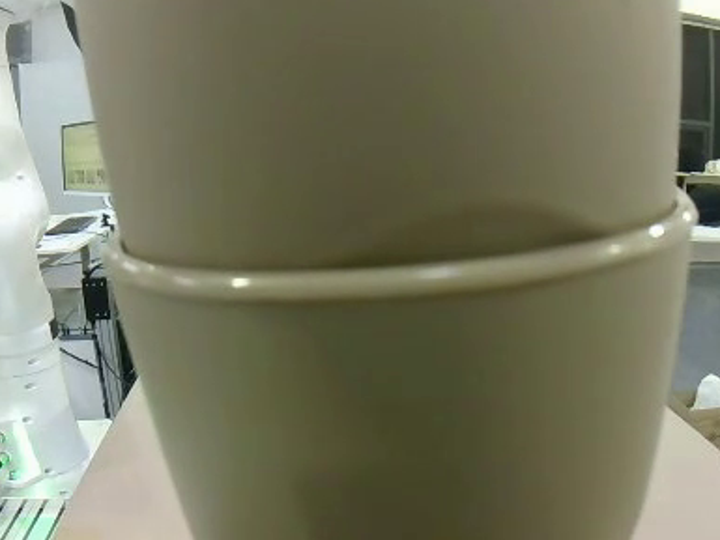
How far is it from point (53, 79) over to point (335, 385), in inches? Roughly is fine. Digits only.

219

Check if point (21, 182) is closer to camera than point (53, 79).

yep

Find the distance between point (122, 494) and the camera. (Unit: inches) Roughly is fine. Digits only.

21

Estimate the distance from the camera to point (395, 327). (Unit: inches) Roughly is fine. Digits only.

2

Estimate the camera's range to point (240, 298). (Unit: inches) Roughly is fine. Digits only.

2

